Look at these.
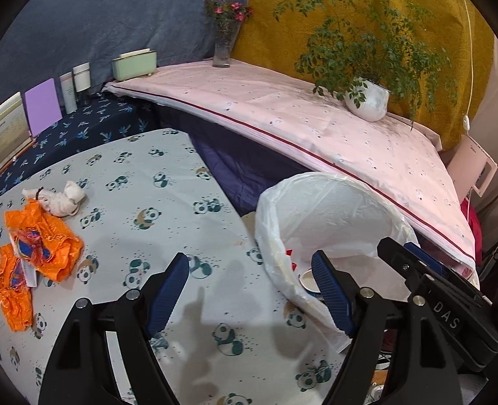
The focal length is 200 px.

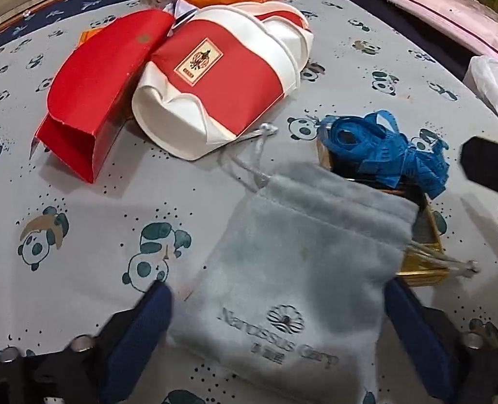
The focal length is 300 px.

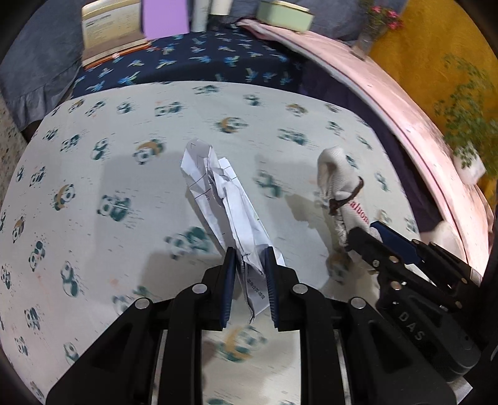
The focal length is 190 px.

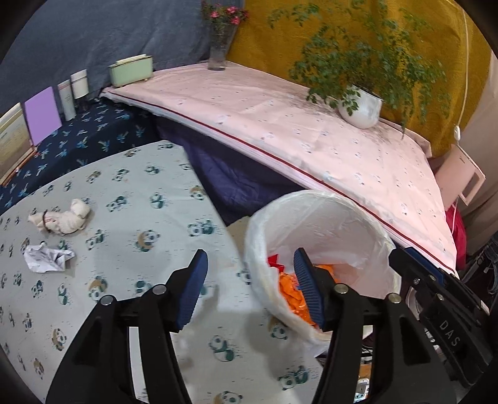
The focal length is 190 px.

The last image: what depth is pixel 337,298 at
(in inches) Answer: I'd estimate 2.7 in.
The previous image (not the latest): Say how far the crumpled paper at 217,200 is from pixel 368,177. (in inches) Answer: They're about 8.6 in apart.
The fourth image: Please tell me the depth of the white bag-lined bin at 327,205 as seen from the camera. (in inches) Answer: Approximately 12.9 in.
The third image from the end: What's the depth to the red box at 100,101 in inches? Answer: Close to 4.5 in.
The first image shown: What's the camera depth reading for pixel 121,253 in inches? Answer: 7.1 in or so.
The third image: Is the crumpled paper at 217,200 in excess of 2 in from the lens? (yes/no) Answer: yes
